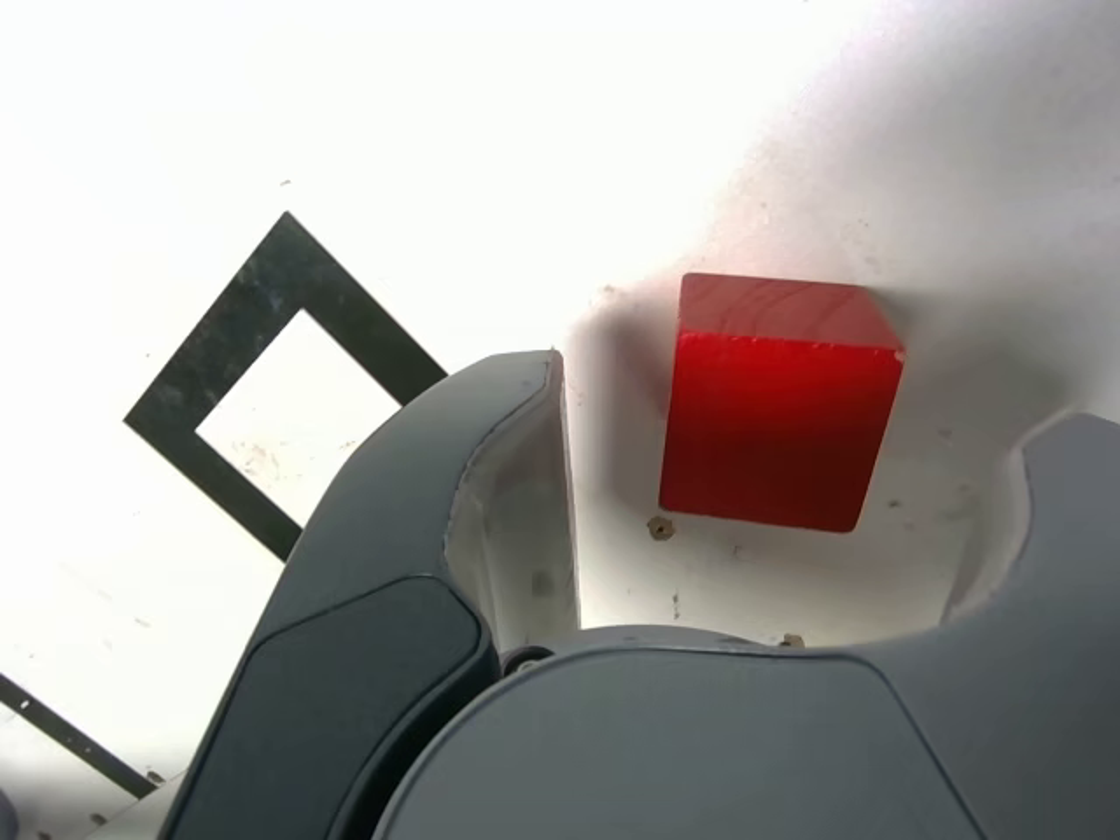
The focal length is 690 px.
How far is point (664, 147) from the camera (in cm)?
14.8
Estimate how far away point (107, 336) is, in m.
0.20
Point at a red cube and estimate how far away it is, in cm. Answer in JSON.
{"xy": [788, 368], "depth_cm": 12.2}
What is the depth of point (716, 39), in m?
0.14
